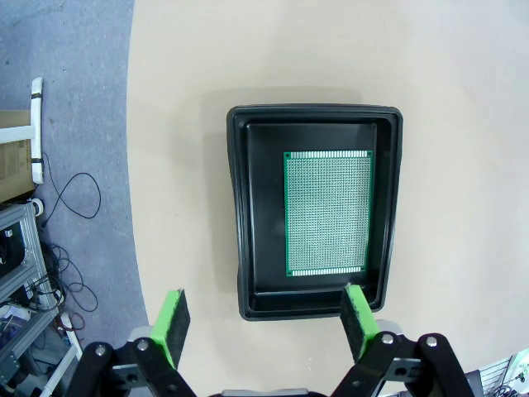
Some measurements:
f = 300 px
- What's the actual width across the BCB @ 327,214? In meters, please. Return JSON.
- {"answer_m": 0.079}
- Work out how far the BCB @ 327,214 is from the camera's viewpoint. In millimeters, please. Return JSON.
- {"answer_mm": 264}
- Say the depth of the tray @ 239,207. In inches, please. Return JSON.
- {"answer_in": 9.1}
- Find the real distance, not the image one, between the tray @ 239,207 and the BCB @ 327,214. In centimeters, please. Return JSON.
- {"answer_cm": 8.4}
